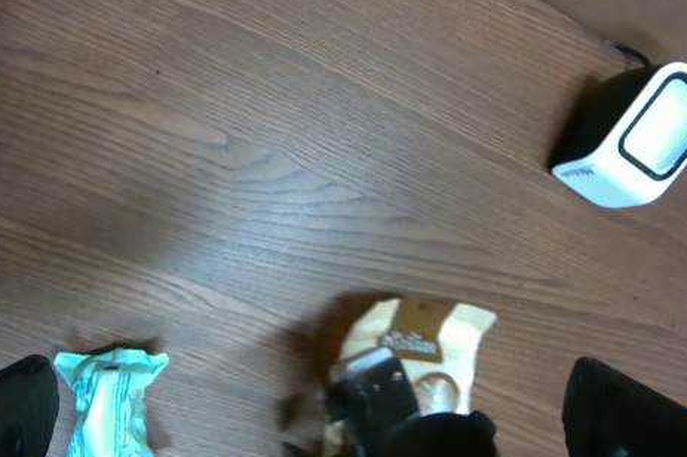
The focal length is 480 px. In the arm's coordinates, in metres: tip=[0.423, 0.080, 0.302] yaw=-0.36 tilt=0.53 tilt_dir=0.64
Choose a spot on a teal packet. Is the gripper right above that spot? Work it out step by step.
Teal packet: at (109, 377)
Where the gripper would land: (187, 248)
Gap right in the image ~ -0.057 m
Gap up in the image ~ -0.088 m
Image right, in the arm's axes = (cos(yaw), sin(yaw)) = (cos(-0.36), sin(-0.36)) = (0.936, -0.352)
Image up, in the arm's axes = (-sin(yaw), cos(yaw)) = (0.352, 0.936)
Move = gap right * image right + gap up * image up = -0.057 * (0.936, -0.352) + (-0.088) * (0.352, 0.936) = (-0.084, -0.062) m
Goal = tip + move = (0.423, 0.080) + (-0.084, -0.062) = (0.339, 0.018) m
Length of the move = sqrt((-0.084)**2 + (-0.062)**2) = 0.104 m
Lined up (within 0.02 m)? 0.104 >= 0.02, so no
